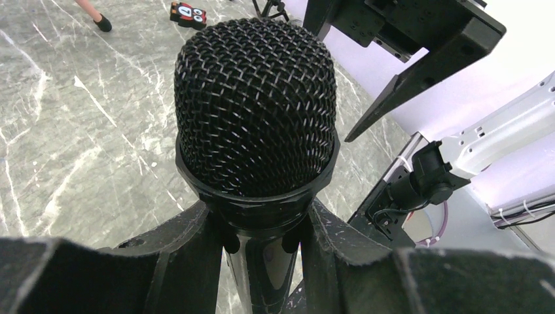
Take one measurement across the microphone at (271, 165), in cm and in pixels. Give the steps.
Physical size ≈ 4.8 cm
Edge pixels: (178, 168), (334, 164)
Size in the image = sqrt((334 - 178)^2 + (168 - 164)^2) = 156 px
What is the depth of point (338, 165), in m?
0.558
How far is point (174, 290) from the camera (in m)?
0.063
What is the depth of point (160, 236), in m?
0.081
